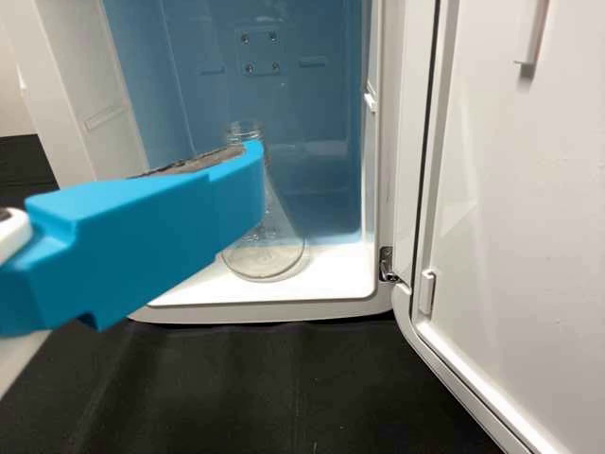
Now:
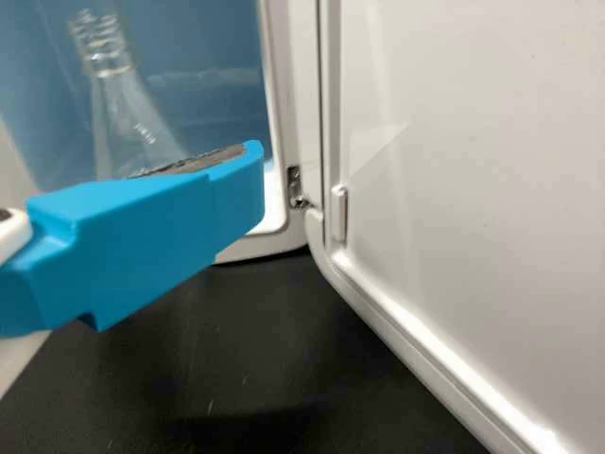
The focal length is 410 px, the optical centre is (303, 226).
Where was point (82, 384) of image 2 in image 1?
[210, 415]
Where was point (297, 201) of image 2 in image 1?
[388, 276]
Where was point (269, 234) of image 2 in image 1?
[359, 299]
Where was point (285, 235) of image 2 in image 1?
[372, 301]
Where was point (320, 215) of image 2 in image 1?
[409, 290]
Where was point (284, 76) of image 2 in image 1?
[386, 179]
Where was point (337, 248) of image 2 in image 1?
[422, 319]
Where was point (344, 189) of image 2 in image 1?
[433, 273]
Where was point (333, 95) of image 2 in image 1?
[429, 202]
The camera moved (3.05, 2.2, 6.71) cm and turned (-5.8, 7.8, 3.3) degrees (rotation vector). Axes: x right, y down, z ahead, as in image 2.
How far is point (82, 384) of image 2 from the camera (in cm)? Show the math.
Same point in image 1: (210, 415)
Lens distortion: small
With the camera's turn undone = (210, 415) rotated by (5.8, -7.8, -3.3) degrees = (164, 379)
Parallax in x = 164 - 82 = 82 px
Pixels from centre = 164 - 303 = -139 px
Depth = (focal length * move right - pixels from centre * move ahead) / parallax = (410 * 3.05 - (-139) * 6.71) / 82 = (1250.5 - (-932.69)) / 82 = 2183.19 / 82 = 26.6 cm
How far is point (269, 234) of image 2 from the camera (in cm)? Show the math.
Same point in image 1: (359, 299)
Lens distortion: small
With the camera's turn undone = (359, 299) rotated by (5.8, -7.8, -3.3) degrees = (305, 255)
Parallax in x = 305 - 269 = 36 px
Pixels from centre = 305 - 303 = 2 px
Depth = (focal length * move right - pixels from centre * move ahead) / parallax = (410 * 3.05 - 2 * 6.71) / 36 = (1250.5 - 13.42) / 36 = 1237.08 / 36 = 34.4 cm
